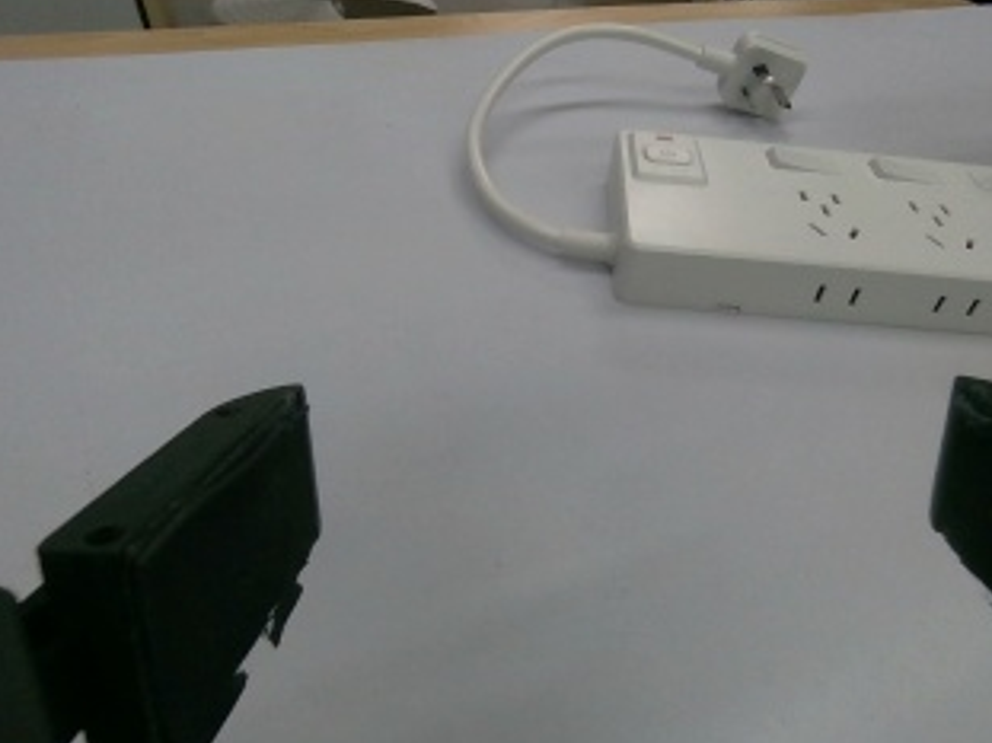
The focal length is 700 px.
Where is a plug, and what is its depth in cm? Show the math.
Position in the image: (763, 71)
Endpoints: (728, 64), (793, 90)
Size in pixels = √((793 - 728)² + (90 - 64)²) = 70 px
Real size ≈ 3.7 cm
Depth = focal length · real size / size in pixels = 700 · 3.7 / 70 = 37.0 cm
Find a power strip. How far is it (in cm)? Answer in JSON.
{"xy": [779, 231], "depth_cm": 24.5}
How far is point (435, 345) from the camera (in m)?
0.223
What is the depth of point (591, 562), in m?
0.173
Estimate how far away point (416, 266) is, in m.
0.250
